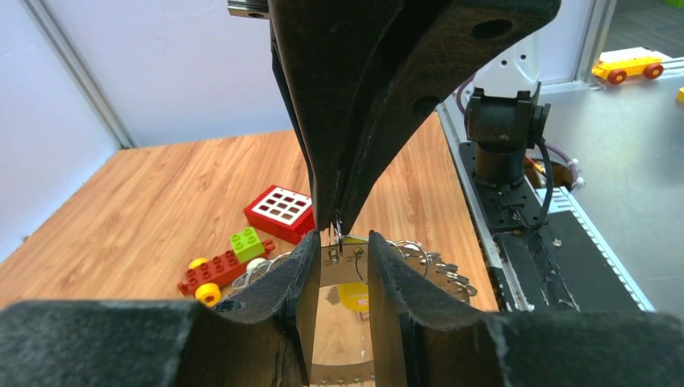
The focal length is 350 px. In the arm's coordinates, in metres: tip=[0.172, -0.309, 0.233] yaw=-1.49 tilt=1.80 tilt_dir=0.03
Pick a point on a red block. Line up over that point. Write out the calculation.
Red block: at (278, 213)
Where the gripper would land: (345, 237)
Offset right in the picture: about -0.130 m
Offset up in the picture: about 0.250 m
Picture right, in the arm's axes = (cos(yaw), sin(yaw)) = (cos(-1.49), sin(-1.49)) = (0.081, -0.997)
Picture up, in the arm's axes = (-sin(yaw), cos(yaw)) = (0.997, 0.081)
Move = offset right * picture right + offset up * picture up = -0.130 * (0.081, -0.997) + 0.250 * (0.997, 0.081) = (0.239, 0.150) m
Target = tip + move = (0.172, -0.309) + (0.239, 0.150) = (0.411, -0.159) m
Length of the move = sqrt(0.239^2 + 0.150^2) = 0.282 m
Lined up before the move (within 0.02 m)? 0.282 >= 0.02, so no
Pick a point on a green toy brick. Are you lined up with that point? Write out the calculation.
Green toy brick: at (248, 247)
Where the gripper would land: (345, 237)
Offset right in the picture: about -0.153 m
Offset up in the picture: about 0.181 m (measured parallel to the ground, though from here the point appears below the landing spot)
Picture right, in the arm's axes = (cos(yaw), sin(yaw)) = (cos(-1.49), sin(-1.49)) = (0.081, -0.997)
Picture up, in the arm's axes = (-sin(yaw), cos(yaw)) = (0.997, 0.081)
Move = offset right * picture right + offset up * picture up = -0.153 * (0.081, -0.997) + 0.181 * (0.997, 0.081) = (0.168, 0.167) m
Target = tip + move = (0.172, -0.309) + (0.168, 0.167) = (0.340, -0.142) m
Length of the move = sqrt(0.168^2 + 0.167^2) = 0.237 m
Lined up (within 0.02 m)? 0.237 >= 0.02, so no
